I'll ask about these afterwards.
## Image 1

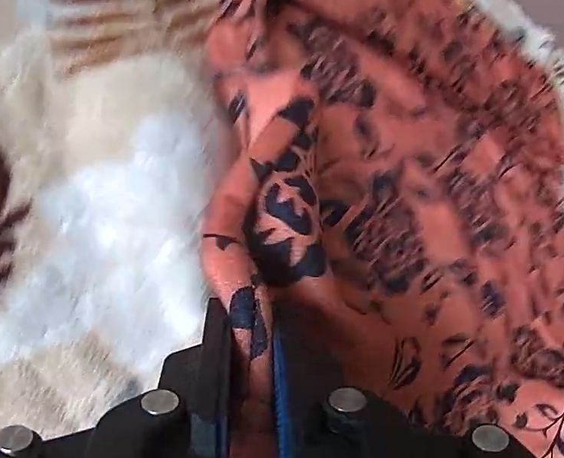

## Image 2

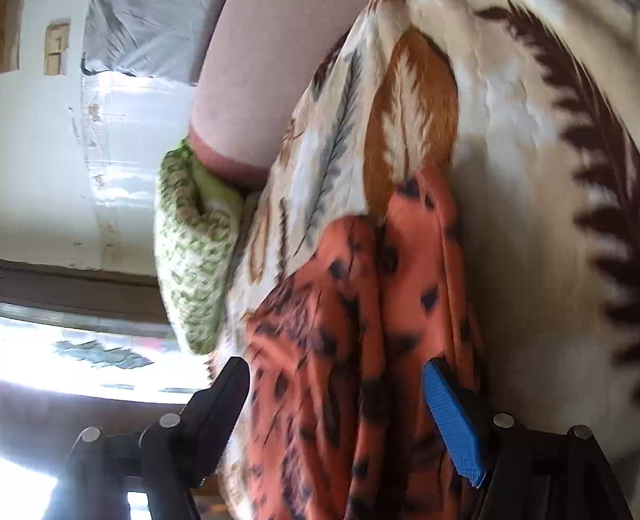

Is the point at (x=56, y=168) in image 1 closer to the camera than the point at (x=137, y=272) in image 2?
Yes
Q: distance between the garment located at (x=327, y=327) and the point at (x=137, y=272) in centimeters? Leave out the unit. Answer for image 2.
143.2
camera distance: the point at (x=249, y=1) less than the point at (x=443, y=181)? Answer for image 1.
Yes
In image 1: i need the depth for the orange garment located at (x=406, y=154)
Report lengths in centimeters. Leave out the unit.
28.0
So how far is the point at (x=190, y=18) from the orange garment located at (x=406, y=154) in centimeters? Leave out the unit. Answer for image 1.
15.2
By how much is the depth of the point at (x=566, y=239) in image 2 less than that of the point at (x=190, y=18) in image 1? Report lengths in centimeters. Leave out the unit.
14.1
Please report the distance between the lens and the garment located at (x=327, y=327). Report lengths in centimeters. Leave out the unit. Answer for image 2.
15.6
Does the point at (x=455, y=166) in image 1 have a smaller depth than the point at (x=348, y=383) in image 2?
No
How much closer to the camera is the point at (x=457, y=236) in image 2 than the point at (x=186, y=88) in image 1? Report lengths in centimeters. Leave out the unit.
6.6
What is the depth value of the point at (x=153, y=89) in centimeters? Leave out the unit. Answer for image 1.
19.1
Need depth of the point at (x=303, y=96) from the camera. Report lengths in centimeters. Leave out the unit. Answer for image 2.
42.9
